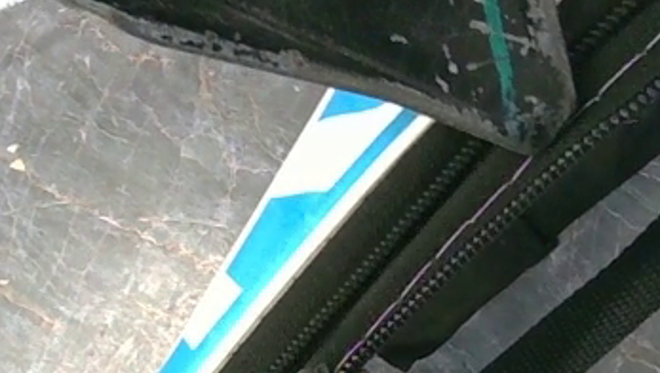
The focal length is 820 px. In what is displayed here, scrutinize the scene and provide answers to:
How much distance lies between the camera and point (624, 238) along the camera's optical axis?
0.985 feet

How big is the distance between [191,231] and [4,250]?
0.268 feet

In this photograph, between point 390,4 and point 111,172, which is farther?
point 111,172

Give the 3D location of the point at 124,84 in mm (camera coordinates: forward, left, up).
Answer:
(349, 85, 41)

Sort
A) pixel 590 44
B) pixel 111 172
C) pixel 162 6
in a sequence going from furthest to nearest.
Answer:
pixel 111 172, pixel 590 44, pixel 162 6

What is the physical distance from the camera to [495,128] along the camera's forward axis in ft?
0.422

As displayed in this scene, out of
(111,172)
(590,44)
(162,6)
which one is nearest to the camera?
(162,6)

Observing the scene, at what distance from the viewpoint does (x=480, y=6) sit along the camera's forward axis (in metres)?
0.119

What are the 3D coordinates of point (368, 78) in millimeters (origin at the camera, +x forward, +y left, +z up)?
(122, -6, 15)

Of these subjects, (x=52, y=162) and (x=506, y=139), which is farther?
(x=52, y=162)

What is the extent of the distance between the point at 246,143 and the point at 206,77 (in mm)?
33

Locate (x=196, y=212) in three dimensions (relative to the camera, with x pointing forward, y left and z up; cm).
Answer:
(33.3, 5.3, -1.1)

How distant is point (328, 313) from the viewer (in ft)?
0.477

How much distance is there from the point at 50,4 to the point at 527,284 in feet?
0.754

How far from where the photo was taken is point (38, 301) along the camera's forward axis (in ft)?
1.107

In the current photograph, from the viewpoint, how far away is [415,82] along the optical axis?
12.4 cm

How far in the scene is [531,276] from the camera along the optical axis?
11.93 inches

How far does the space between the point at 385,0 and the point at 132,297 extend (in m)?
0.241

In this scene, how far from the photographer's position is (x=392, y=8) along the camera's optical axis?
0.118 m

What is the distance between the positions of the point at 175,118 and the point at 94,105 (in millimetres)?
36

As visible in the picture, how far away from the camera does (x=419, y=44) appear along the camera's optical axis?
0.397 feet

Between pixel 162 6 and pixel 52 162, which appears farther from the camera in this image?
pixel 52 162

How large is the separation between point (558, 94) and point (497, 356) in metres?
0.187
